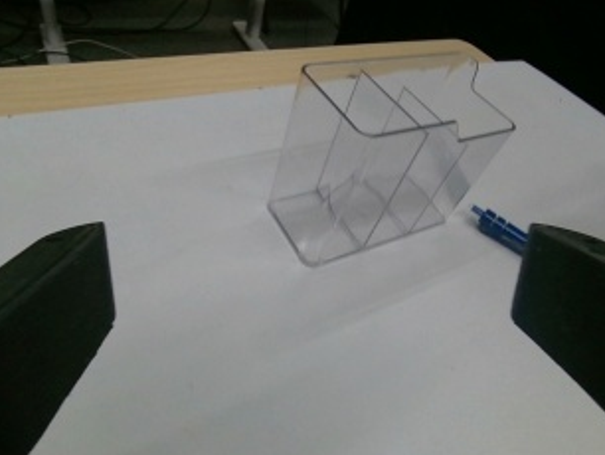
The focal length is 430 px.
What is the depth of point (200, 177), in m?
0.30
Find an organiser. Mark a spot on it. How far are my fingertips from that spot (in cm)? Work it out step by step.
Where the fingertips would meet: at (323, 243), depth: about 11.2 cm
Organiser: at (396, 135), depth: about 19.8 cm
Forward = object depth - fingertip depth = 19.8 - 11.2 = 8.6 cm
Right of the fingertips: about 4.2 cm
Down from the fingertips: about -4.8 cm
Total distance = sqrt(forward^2 + right^2 + down^2) = sqrt(8.6^2 + 4.2^2 + (-4.8)^2) = 10.7 cm
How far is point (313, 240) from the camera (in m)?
0.26
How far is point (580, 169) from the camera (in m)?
0.41
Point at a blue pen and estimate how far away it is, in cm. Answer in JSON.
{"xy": [493, 224], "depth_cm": 31.4}
